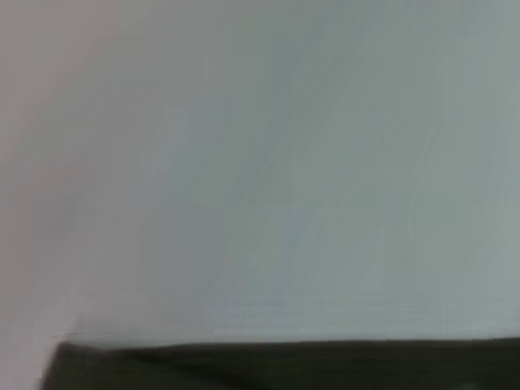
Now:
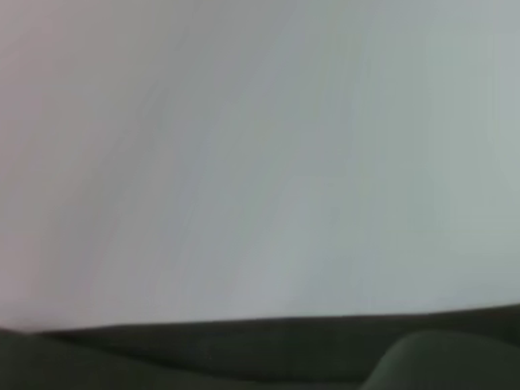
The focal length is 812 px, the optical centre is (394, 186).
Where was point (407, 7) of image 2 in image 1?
[480, 35]
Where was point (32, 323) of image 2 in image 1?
[111, 341]
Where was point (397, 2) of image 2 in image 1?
[469, 30]
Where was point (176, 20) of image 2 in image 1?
[253, 49]
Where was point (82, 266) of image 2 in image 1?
[159, 287]
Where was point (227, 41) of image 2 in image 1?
[302, 68]
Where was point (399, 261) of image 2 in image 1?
[469, 289]
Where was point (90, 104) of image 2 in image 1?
[170, 129]
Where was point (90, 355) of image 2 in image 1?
[165, 374]
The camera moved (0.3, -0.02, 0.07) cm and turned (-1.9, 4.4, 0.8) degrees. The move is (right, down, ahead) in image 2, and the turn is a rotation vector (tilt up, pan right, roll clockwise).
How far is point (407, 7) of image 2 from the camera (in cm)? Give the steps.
Same point in image 1: (480, 35)
Lens distortion: small
Without the rotation = (480, 35) rotated by (1.9, -4.4, -0.8) degrees = (415, 7)
Shift in x = 415 - 407 = 8 px, too small to triangulate
Estimated depth: about 35.3 cm
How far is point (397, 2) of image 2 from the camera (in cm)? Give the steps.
Same point in image 1: (469, 30)
Lens distortion: small
Without the rotation = (469, 30) rotated by (1.9, -4.4, -0.8) degrees = (404, 2)
Shift in x = 404 - 397 = 7 px, too small to triangulate
Estimated depth: about 35.6 cm
